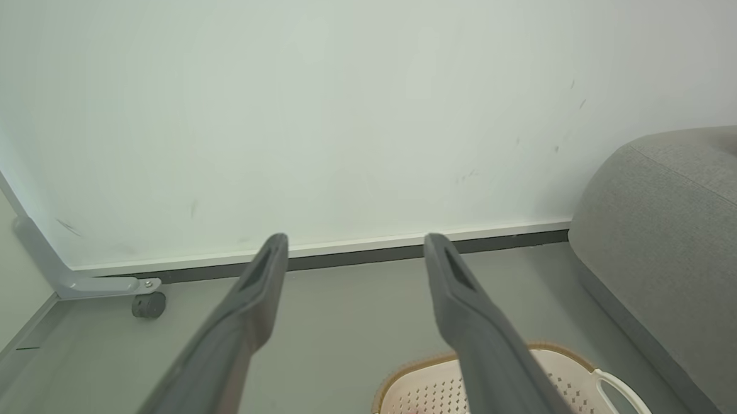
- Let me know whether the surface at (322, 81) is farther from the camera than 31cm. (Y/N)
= Y
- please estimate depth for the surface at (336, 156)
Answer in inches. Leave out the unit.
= 26.7
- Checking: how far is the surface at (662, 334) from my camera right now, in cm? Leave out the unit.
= 48.5
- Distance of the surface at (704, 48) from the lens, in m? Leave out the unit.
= 0.662
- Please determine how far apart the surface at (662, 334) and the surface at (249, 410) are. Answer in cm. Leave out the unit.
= 64.4
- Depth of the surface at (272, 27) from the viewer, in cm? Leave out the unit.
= 55.8
